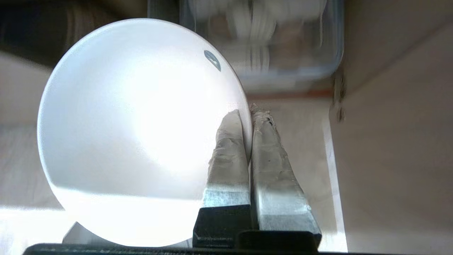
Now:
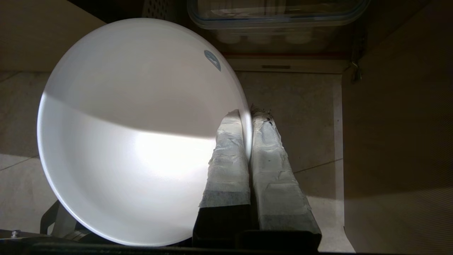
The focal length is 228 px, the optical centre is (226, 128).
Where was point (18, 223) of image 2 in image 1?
out of view
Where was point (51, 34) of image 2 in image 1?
hidden
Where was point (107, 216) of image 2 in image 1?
out of view
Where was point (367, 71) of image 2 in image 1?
[349, 113]
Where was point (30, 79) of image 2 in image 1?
[30, 130]
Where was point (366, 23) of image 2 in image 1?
[343, 70]
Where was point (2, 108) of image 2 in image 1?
[1, 160]
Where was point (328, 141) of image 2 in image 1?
[323, 174]
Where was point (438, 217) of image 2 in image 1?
out of view
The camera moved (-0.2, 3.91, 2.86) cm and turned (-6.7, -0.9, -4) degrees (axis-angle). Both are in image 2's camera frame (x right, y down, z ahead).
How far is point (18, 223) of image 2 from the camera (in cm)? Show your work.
Match in image 1: out of view, so can't triangulate
Estimated depth ≈ 88.0 cm
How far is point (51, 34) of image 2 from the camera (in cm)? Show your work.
Match in image 1: hidden, so can't triangulate
Estimated depth ≈ 34.6 cm
